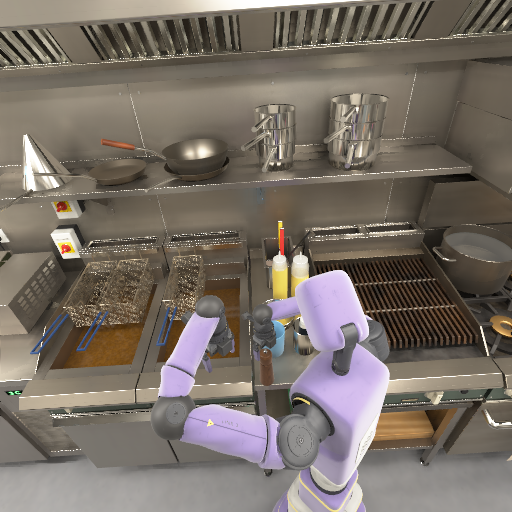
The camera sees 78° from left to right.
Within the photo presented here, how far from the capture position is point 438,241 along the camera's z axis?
1.680 meters

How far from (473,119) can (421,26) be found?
45.8cm

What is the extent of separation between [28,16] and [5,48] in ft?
3.851

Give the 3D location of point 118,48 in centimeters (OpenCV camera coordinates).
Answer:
(-48.3, -72.9, 110.4)

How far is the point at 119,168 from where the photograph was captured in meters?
1.437

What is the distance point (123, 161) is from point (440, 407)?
1.738 m

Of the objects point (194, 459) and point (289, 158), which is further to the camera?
point (194, 459)

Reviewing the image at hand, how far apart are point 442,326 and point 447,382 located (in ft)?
0.793

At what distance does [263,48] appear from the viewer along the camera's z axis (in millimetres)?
1110

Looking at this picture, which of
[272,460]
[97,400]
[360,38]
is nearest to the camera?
[272,460]

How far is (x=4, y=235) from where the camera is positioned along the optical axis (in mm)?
1702

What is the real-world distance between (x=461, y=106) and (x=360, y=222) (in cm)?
67.6

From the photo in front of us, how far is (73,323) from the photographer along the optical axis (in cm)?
148.7

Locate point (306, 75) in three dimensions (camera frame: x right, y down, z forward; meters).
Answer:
(0.211, -0.754, 1.314)

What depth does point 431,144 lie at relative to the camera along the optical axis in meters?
1.484

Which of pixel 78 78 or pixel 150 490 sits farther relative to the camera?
pixel 150 490

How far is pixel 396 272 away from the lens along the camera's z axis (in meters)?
1.549

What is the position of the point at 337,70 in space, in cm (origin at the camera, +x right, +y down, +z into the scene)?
(33.9, -77.1, 130.7)

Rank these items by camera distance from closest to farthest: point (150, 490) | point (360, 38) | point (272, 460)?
point (272, 460)
point (360, 38)
point (150, 490)

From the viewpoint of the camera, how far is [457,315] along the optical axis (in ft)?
4.342

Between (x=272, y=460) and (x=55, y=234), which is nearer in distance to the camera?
(x=272, y=460)

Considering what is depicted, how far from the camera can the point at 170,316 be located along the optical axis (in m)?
1.458

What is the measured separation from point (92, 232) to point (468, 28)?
188.5 cm
